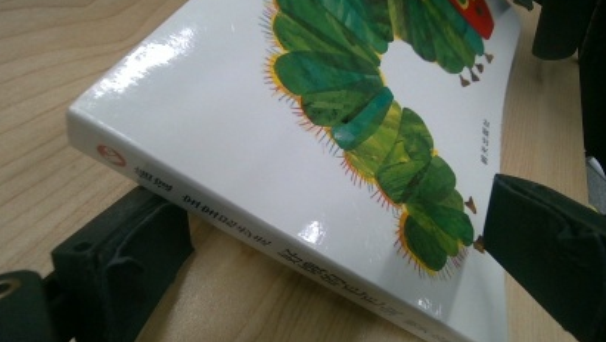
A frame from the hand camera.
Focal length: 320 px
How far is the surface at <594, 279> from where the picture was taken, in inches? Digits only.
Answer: 2.4
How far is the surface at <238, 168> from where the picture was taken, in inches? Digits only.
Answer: 2.9
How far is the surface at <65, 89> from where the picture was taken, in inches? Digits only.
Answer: 4.4
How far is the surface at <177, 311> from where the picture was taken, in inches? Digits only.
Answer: 3.5
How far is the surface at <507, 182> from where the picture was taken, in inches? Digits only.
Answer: 3.3
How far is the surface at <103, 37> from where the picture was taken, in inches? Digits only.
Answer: 5.1
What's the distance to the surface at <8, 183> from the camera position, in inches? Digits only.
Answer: 3.6
